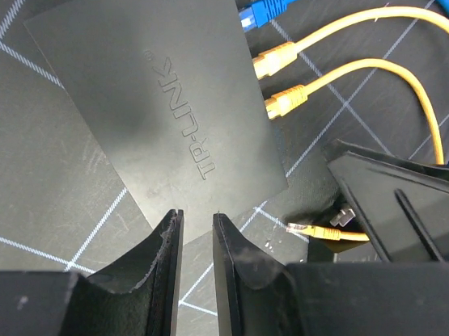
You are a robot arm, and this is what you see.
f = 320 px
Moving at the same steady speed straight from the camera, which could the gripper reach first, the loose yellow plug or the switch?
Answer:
the switch
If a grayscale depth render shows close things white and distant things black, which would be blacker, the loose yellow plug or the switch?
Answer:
the loose yellow plug
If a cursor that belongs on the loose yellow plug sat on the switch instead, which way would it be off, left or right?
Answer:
left
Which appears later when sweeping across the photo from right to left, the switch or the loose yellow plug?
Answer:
the switch
